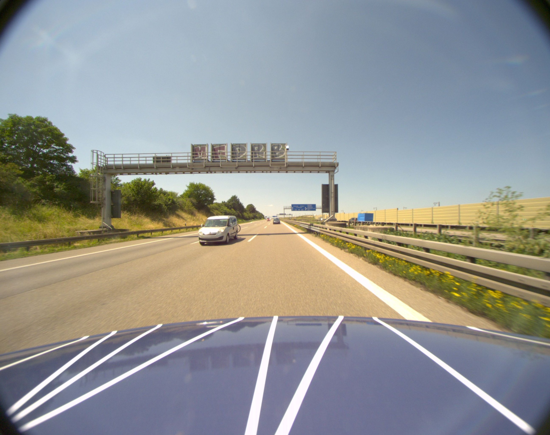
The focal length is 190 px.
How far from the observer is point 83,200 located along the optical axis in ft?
68.3

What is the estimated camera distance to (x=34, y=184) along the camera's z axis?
691 inches

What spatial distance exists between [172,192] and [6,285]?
40355 mm

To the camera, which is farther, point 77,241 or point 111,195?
point 111,195

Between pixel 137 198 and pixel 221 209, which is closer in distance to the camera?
pixel 137 198

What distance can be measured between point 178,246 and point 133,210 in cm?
2007

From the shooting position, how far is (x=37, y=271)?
700 cm

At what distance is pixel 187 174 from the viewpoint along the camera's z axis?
18309mm

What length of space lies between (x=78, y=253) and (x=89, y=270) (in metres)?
6.36

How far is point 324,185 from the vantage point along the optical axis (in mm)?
18287

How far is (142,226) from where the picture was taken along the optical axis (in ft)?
81.1

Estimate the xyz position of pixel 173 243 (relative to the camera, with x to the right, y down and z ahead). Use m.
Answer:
(-7.57, 1.76, 14.30)

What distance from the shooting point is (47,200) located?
1802 cm

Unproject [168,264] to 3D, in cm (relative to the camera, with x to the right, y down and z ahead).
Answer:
(-416, 173, 746)

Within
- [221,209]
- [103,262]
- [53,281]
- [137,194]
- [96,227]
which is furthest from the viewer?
[221,209]

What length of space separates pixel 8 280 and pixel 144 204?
2700cm

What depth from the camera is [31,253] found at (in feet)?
34.0

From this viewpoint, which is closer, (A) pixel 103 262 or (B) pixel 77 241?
(A) pixel 103 262

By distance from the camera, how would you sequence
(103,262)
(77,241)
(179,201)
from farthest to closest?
(179,201)
(77,241)
(103,262)

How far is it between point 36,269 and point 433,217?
45.9m

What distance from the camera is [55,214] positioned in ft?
56.0

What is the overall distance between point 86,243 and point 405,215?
50.6m

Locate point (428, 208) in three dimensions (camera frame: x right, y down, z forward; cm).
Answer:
(2801, -197, 3561)
